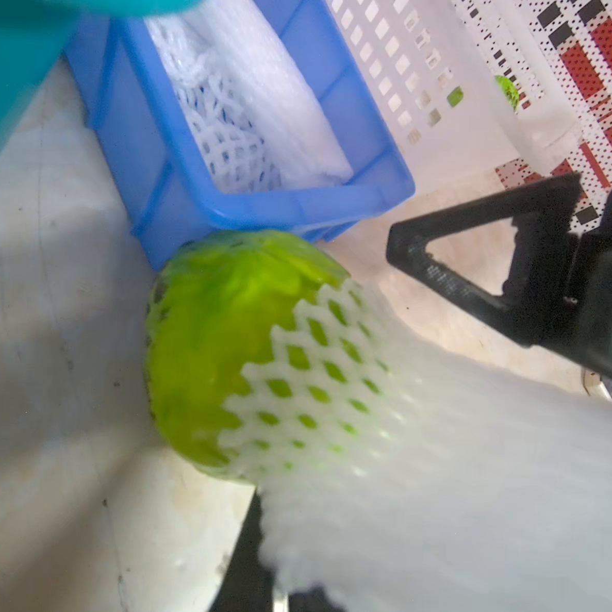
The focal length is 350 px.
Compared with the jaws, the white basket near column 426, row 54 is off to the right.
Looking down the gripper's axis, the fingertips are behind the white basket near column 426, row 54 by 14.3 cm.
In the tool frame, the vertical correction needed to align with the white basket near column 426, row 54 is 11.4 cm up.
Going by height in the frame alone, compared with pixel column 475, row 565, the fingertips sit higher.
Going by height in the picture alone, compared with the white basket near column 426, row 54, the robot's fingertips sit lower.
